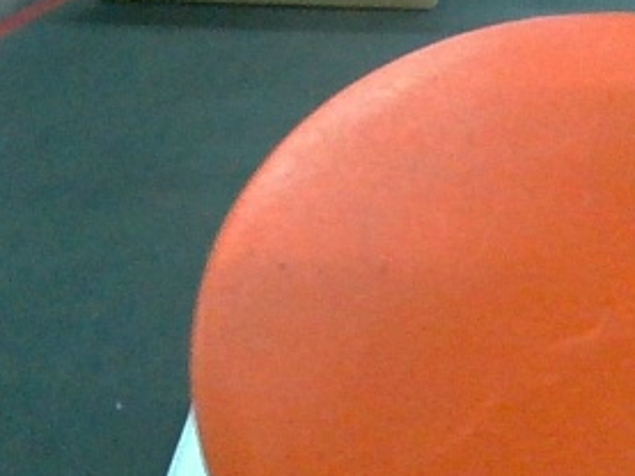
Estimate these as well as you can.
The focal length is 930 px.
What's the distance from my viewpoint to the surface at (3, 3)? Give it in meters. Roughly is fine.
1.31 m
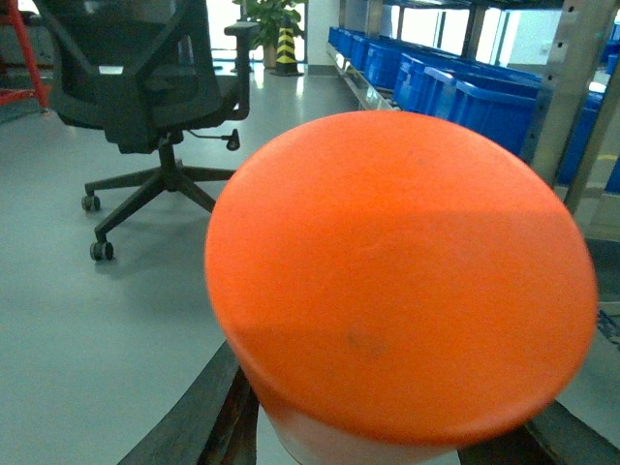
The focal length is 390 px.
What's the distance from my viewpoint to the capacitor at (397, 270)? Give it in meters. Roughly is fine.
0.07 m
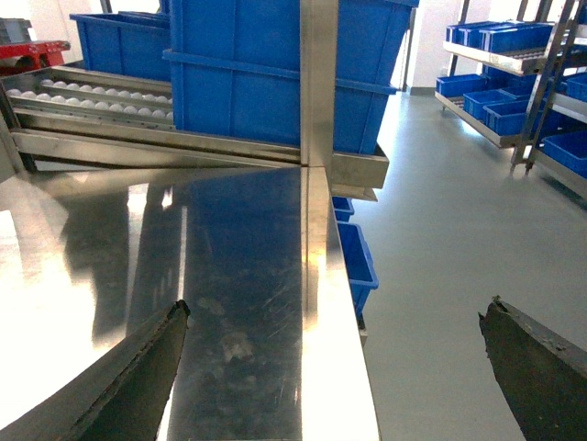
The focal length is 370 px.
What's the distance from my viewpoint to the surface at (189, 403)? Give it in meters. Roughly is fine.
0.30 m
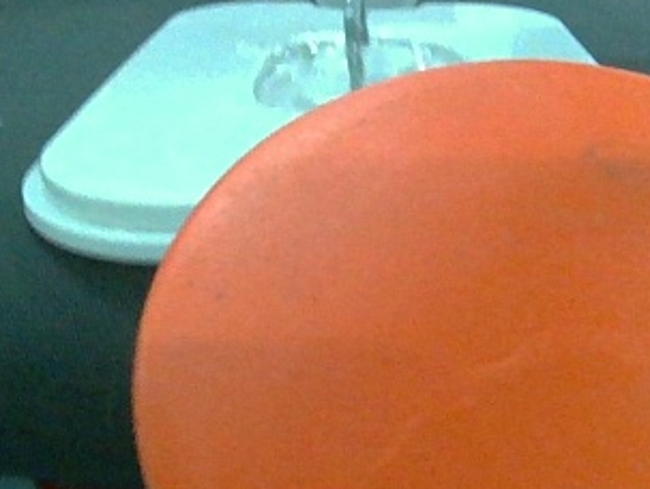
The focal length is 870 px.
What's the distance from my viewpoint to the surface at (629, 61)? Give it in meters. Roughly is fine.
0.48 m
